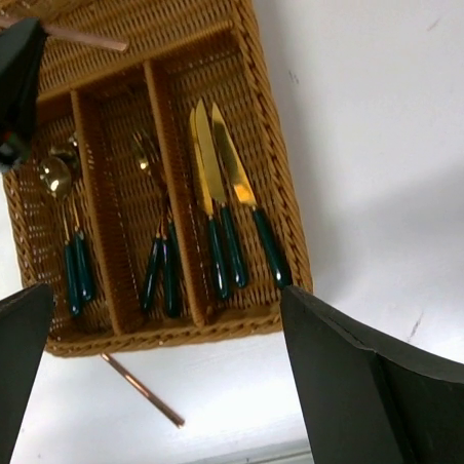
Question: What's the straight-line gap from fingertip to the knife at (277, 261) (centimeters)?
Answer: ~25.0 cm

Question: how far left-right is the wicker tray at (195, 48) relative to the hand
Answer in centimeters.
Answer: 1.8 cm right

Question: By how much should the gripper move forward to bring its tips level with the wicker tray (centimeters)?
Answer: ~29.9 cm

